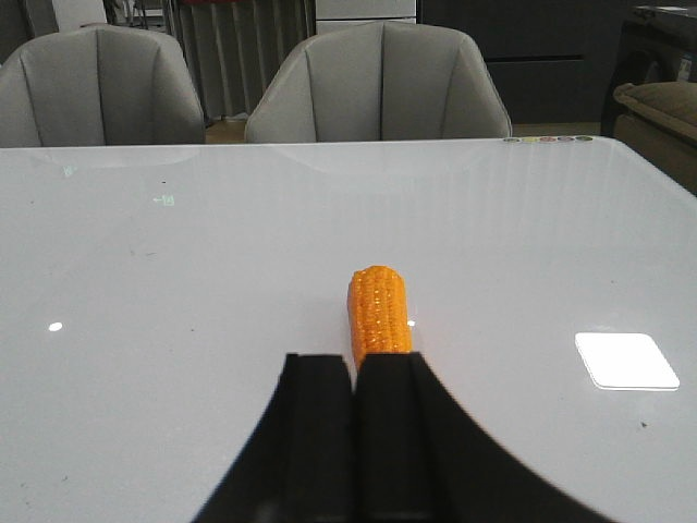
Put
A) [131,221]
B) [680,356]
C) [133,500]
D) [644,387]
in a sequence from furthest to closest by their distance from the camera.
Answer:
1. [131,221]
2. [680,356]
3. [644,387]
4. [133,500]

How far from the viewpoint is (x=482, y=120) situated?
37.32 inches

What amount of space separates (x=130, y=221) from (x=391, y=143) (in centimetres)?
43.3

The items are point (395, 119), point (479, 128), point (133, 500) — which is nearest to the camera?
point (133, 500)

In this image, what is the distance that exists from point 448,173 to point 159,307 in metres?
0.440

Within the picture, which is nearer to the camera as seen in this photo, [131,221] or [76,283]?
[76,283]

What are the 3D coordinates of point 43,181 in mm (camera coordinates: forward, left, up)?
(774, 432, 97)

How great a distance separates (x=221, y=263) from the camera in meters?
0.536

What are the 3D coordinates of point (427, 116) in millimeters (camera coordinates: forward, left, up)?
(1019, -157, 252)

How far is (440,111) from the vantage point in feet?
3.308

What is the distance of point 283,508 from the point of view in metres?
0.076

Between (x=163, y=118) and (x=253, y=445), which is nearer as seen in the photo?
(x=253, y=445)

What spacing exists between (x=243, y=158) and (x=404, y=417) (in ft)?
2.548

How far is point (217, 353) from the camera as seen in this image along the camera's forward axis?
0.409 m

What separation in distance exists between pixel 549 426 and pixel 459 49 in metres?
0.823

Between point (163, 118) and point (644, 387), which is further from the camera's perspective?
point (163, 118)

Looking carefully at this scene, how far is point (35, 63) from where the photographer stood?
3.780ft

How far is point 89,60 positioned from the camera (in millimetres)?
1187

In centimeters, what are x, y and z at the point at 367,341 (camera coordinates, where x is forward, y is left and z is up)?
(35.7, -1.5, -6.2)

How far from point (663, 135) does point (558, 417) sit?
1.317 metres

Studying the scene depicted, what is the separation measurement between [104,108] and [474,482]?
4.276 feet

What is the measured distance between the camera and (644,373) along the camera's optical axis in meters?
0.373

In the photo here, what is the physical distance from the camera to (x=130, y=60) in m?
1.162
